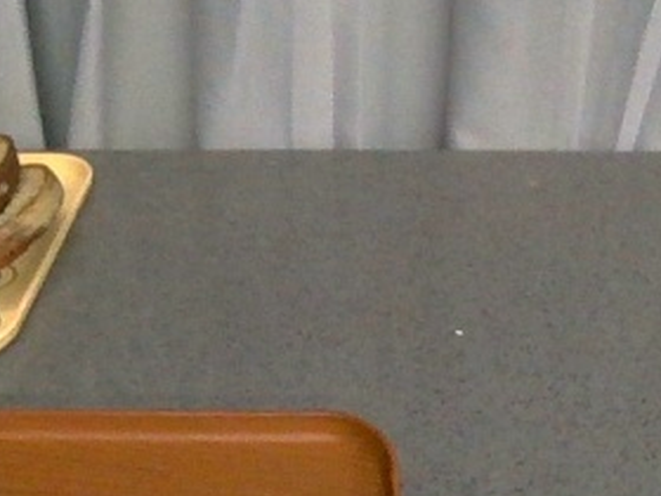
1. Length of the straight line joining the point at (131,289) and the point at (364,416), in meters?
0.174
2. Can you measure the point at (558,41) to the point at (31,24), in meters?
0.363
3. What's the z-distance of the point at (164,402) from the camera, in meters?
0.467
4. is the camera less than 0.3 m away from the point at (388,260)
no
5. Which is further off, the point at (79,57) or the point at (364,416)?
point at (79,57)
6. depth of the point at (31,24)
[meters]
0.662
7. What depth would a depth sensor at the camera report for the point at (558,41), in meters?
0.625
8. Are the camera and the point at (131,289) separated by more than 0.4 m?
yes
